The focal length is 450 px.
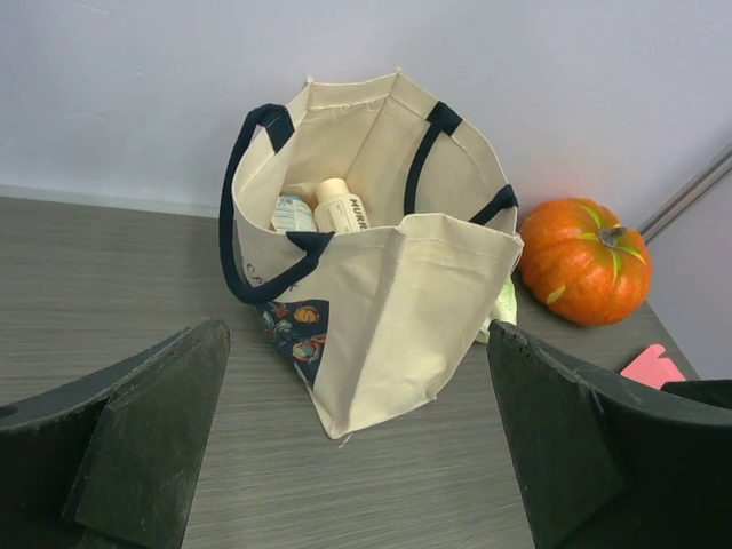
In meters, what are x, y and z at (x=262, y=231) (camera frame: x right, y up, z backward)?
(-0.079, 0.034, -0.338)

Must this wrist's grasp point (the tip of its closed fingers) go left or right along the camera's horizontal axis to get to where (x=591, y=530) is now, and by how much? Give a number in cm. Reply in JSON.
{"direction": "right", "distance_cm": 4.6}

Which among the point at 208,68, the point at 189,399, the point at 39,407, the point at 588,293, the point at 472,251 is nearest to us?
the point at 39,407

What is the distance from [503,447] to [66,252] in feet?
1.876

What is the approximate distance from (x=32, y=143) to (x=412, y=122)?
44.7cm

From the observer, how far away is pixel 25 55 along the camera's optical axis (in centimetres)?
44.3

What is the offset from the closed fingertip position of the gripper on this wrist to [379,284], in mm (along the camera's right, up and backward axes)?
(14, 12, -234)

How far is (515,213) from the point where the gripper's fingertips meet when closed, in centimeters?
30.9

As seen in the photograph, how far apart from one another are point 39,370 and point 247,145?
295 millimetres

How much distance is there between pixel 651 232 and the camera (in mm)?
912

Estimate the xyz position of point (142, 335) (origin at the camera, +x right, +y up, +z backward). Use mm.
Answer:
(-245, -64, -486)

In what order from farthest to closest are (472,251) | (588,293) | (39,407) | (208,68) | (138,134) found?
(588,293), (138,134), (208,68), (472,251), (39,407)

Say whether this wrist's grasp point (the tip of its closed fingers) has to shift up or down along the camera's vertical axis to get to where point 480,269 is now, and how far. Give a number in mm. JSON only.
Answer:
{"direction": "up", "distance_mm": 25}

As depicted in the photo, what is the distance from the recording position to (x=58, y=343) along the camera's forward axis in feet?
1.478

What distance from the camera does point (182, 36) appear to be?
0.458 m

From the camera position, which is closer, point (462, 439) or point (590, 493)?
point (590, 493)

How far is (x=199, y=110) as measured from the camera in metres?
0.526

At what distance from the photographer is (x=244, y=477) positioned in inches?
16.95

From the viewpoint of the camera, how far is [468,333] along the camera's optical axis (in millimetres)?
468

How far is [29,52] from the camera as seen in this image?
17.36 inches

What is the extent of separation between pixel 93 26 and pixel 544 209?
654mm

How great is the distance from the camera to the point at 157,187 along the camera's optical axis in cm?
60.0

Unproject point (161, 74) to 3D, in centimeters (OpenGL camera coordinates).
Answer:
(-22.4, 22.0, -48.5)

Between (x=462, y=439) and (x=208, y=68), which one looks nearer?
(x=208, y=68)

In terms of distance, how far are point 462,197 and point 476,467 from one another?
1.036 feet

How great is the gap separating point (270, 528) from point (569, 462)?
39.5 centimetres

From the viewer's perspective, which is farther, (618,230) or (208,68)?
(618,230)
